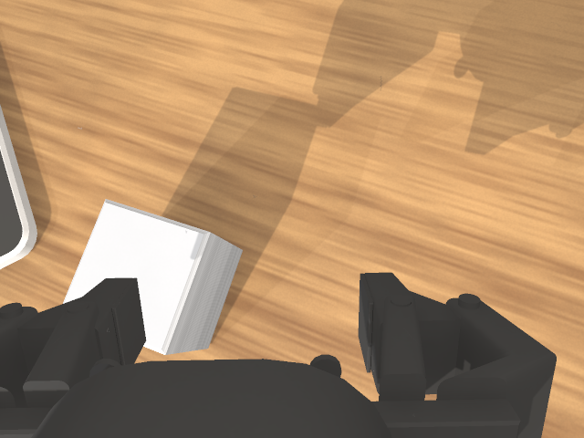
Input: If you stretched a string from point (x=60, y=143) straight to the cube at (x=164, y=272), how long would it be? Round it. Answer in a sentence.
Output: The distance of point (x=60, y=143) from the cube at (x=164, y=272) is about 4 in.
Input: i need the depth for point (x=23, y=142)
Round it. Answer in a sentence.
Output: From where the picture was taken, point (x=23, y=142) is about 9 in away.
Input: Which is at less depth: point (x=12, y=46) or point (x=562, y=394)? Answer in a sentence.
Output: In the comparison between point (x=12, y=46) and point (x=562, y=394), the closer to the camera is point (x=562, y=394).
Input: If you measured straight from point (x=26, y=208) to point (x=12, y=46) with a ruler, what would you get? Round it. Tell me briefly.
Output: As the crow flies, point (x=26, y=208) to point (x=12, y=46) is 4 in.
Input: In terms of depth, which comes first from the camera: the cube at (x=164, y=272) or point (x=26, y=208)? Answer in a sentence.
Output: Comparing how far the cube at (x=164, y=272) and point (x=26, y=208) are from the camera, the nearer is the cube at (x=164, y=272).
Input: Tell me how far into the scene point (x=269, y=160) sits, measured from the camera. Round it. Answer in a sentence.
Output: Judging by eye, point (x=269, y=160) is 8 in from the camera.
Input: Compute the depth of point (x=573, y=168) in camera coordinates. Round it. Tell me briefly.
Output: Point (x=573, y=168) lies at roughly 7 in from the camera.
